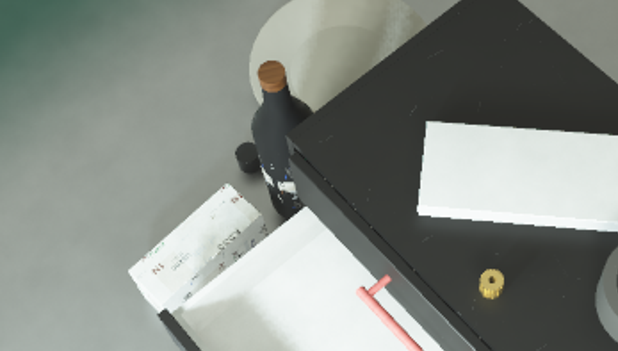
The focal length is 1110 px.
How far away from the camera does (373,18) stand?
5.129 ft

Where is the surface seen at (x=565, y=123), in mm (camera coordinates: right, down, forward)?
(256, -52, 1102)

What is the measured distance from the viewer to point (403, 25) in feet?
5.072

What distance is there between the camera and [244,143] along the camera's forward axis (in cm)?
146.6

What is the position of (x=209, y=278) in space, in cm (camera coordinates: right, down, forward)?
(-12.2, 12.6, 135.8)

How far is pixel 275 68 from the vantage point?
1193 millimetres

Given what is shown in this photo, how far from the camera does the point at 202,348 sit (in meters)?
1.172

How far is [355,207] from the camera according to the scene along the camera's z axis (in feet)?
3.567

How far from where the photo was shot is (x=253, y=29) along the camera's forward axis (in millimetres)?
1585

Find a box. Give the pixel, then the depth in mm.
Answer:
(529, 177), 1056 mm

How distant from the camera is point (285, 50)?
1.553 meters
